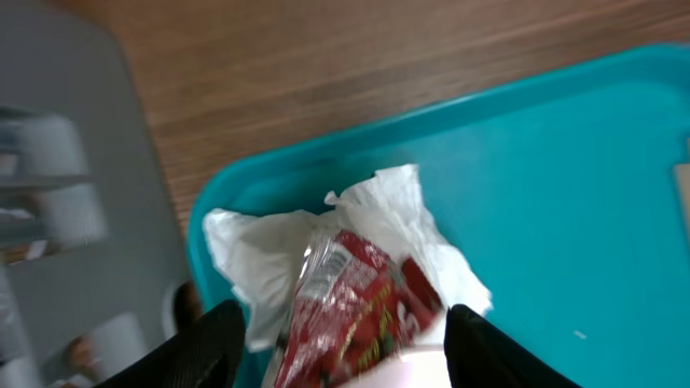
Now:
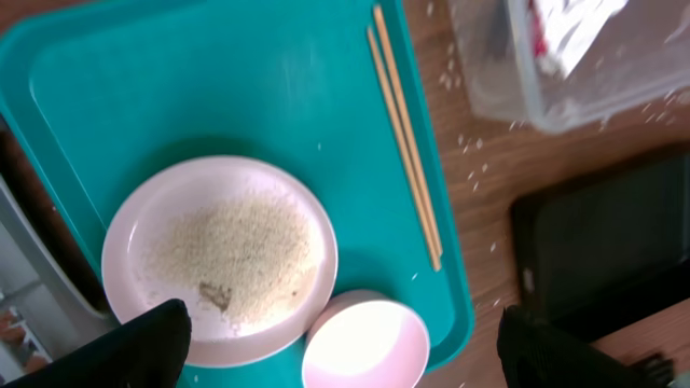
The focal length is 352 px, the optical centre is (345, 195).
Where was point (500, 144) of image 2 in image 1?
out of view
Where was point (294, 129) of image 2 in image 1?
[544, 305]
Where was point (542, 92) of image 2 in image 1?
out of view
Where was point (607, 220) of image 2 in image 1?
out of view
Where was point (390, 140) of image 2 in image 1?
out of view
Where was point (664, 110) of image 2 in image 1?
out of view
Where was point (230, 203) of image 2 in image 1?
out of view
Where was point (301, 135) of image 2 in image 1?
[553, 313]
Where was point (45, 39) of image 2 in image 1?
[250, 179]
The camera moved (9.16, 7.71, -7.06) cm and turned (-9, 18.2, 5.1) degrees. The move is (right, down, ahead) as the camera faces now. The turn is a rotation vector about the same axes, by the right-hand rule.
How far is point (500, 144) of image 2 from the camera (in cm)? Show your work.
In image 1: out of view, so can't triangulate
Estimated depth ≈ 35.8 cm
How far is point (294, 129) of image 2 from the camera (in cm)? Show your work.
In image 1: (544, 305)
Lens distortion: small
Without the rotation = (544, 305) rotated by (9, -18.2, -5.1) degrees = (417, 227)
Shift in x = 417 - 294 = 123 px
Pixels from centre = 417 - 345 = 72 px
Depth = (focal length × move right - pixels from centre × move ahead) / shift = (352 × 9.16 - 72 × (-7.06)) / 123 = (3224.32 - (-508.32)) / 123 = 3732.64 / 123 = 30.3 cm
